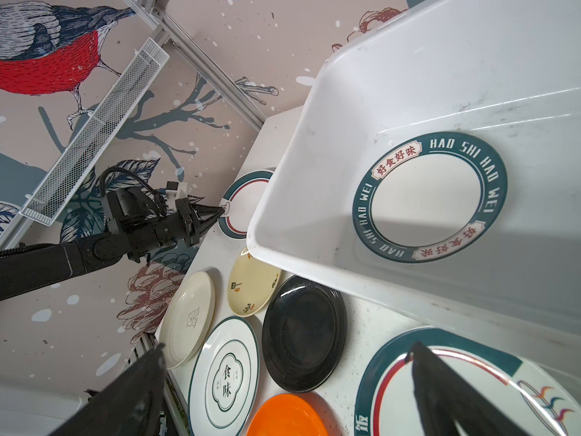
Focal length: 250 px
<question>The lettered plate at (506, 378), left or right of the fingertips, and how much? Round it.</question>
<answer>right 0.18 metres</answer>
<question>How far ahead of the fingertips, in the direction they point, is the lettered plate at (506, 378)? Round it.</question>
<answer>0.06 metres</answer>
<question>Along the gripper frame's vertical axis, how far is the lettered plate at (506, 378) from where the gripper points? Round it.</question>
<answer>down 0.12 metres</answer>
